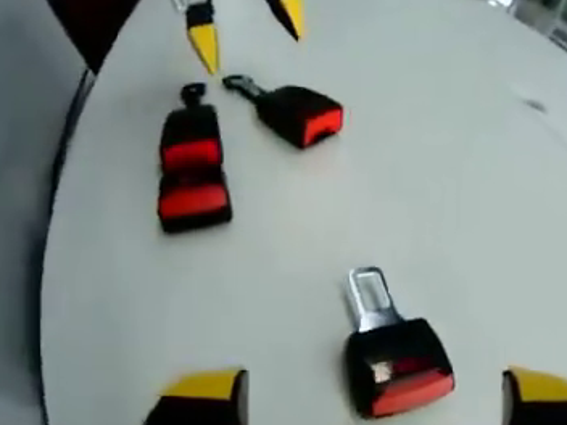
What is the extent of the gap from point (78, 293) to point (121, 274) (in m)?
0.037

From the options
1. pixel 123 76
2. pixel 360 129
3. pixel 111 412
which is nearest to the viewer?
pixel 111 412

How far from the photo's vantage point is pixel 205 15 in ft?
0.814

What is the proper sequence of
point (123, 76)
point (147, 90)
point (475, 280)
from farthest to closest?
point (123, 76) → point (147, 90) → point (475, 280)

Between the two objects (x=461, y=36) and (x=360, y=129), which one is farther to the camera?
(x=461, y=36)

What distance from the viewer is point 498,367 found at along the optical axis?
6.39 inches

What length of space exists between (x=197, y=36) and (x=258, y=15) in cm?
36.2

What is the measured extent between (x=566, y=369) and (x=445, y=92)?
13.71 inches

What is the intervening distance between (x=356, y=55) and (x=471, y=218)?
299 millimetres

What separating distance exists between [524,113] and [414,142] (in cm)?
21.9

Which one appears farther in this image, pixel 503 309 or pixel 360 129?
pixel 360 129

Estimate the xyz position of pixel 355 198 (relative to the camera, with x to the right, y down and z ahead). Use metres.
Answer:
(0.054, -0.010, 0.253)

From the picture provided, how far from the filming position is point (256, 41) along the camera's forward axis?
45.6cm

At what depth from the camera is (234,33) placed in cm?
48.1

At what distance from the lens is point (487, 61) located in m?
0.477

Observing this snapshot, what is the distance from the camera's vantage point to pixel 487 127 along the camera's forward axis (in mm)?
329

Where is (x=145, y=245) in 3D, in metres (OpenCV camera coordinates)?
(-0.098, 0.022, 0.226)

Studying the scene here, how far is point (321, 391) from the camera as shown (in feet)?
0.536

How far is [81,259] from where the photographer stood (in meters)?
0.217

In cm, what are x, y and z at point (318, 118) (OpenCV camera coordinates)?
(2.6, -7.7, 27.0)

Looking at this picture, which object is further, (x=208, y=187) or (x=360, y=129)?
(x=360, y=129)

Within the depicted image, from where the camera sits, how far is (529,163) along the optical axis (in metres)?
0.292

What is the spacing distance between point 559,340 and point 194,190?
27.3 cm
